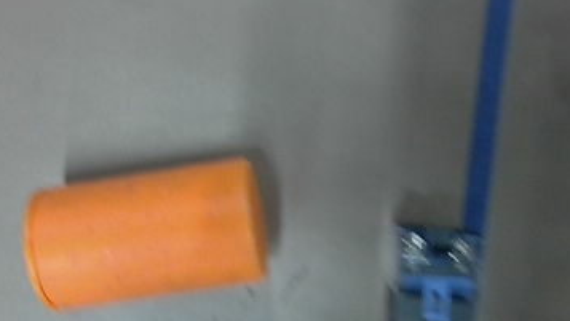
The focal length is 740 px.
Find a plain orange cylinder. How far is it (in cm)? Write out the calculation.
Pixel: (182, 229)
Edge pixels: (134, 175), (153, 295)
Size in the image = √((153 − 134)² + (295 − 175)²) = 121 px
True size ≈ 4.4 cm
Depth = focal length × true size / size in the image = 740 × 4.4 / 121 = 26.9 cm
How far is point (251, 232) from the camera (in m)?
0.258
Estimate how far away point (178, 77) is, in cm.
29.7
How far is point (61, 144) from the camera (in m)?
0.300
